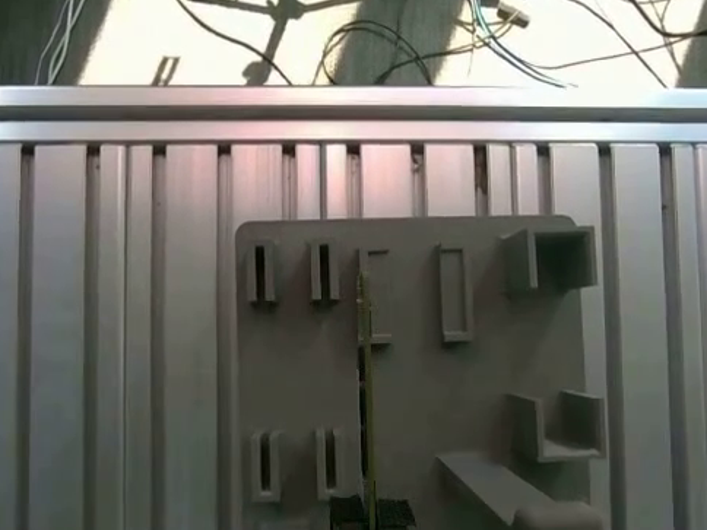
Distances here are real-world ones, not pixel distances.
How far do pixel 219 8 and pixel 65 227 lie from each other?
1053mm

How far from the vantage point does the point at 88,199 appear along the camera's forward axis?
34.8 centimetres

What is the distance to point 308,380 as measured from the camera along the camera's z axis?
0.34 meters

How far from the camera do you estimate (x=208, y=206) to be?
0.35 meters

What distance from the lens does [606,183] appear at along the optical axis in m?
0.37

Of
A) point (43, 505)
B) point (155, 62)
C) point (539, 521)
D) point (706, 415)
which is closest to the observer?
point (539, 521)

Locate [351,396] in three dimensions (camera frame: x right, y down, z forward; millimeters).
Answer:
(-1, 77, 335)

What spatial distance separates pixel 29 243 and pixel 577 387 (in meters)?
0.34

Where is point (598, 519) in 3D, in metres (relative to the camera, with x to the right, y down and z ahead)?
(0.087, 0.090, 0.202)

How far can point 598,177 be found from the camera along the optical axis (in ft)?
1.22

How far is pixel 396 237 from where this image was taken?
1.138 ft

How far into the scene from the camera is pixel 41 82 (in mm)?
1200

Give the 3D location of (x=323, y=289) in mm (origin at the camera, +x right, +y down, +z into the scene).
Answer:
(-17, 14, 329)

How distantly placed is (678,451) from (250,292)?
276 millimetres

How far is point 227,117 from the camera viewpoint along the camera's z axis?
14.22 inches

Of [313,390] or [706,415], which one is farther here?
[706,415]

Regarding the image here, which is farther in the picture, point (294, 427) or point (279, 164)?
point (279, 164)

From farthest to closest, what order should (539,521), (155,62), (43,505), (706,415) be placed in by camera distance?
(155,62)
(706,415)
(43,505)
(539,521)

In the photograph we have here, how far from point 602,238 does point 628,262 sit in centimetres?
2.1

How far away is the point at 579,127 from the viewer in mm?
372

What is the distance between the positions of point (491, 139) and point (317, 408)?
19.6cm

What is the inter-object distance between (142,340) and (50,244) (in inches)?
3.17

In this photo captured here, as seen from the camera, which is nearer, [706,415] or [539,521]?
[539,521]
